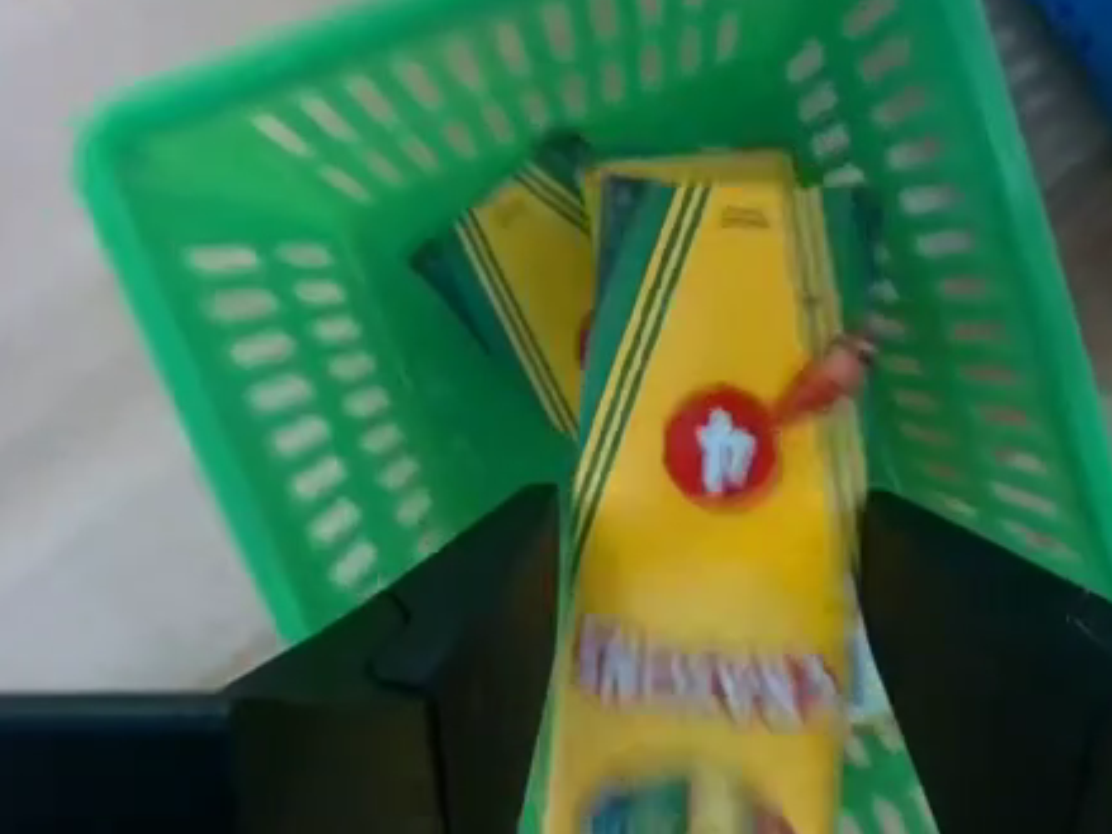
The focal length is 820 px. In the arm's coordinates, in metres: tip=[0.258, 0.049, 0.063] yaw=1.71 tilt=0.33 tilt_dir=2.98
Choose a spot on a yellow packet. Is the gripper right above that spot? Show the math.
Yellow packet: at (710, 305)
Where the gripper would land: (702, 530)
Offset right in the image ~ -0.002 m
Offset up in the image ~ 0.029 m
Image right, in the arm's axes = (cos(yaw), sin(yaw)) = (cos(1.71), sin(1.71)) = (-0.139, 0.990)
Image up, in the arm's axes = (-sin(yaw), cos(yaw)) = (-0.990, -0.139)
Move = offset right * image right + offset up * image up = -0.002 * (-0.139, 0.990) + 0.029 * (-0.990, -0.139) = (-0.028, -0.006) m
Goal = tip + move = (0.258, 0.049) + (-0.028, -0.006) = (0.230, 0.043) m
Distance to move = sqrt((-0.028)**2 + (-0.006)**2) = 0.029 m
Lined up (within 0.02 m)? 0.029 >= 0.02, so no
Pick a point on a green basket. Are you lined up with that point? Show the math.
Green basket: at (317, 254)
Where the gripper would land: (702, 530)
Offset right in the image ~ -0.061 m
Offset up in the image ~ 0.042 m
Image right, in the arm's axes = (cos(yaw), sin(yaw)) = (cos(1.71), sin(1.71)) = (-0.139, 0.990)
Image up, in the arm's axes = (-sin(yaw), cos(yaw)) = (-0.990, -0.139)
Move = offset right * image right + offset up * image up = -0.061 * (-0.139, 0.990) + 0.042 * (-0.990, -0.139) = (-0.033, -0.066) m
Goal = tip + move = (0.258, 0.049) + (-0.033, -0.066) = (0.225, -0.017) m
Distance to move = sqrt((-0.033)**2 + (-0.066)**2) = 0.074 m
Lined up (within 0.02 m)? 0.074 >= 0.02, so no
